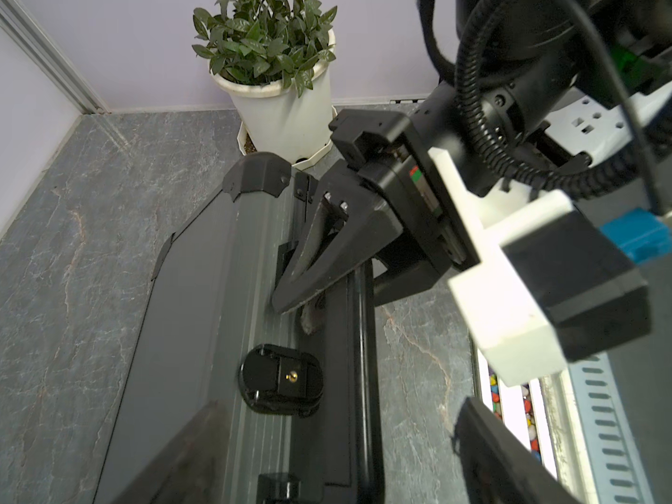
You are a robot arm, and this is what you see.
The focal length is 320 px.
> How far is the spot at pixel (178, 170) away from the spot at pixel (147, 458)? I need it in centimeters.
About 45.5 centimeters.
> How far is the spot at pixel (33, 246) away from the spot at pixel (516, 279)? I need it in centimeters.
About 65.4 centimeters.
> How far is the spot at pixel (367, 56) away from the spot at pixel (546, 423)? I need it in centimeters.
About 53.9 centimeters.
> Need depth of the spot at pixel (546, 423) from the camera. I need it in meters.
About 0.315 meters.
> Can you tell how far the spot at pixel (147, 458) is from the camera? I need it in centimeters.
About 16.9 centimeters.
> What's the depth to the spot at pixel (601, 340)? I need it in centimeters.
About 9.4 centimeters.
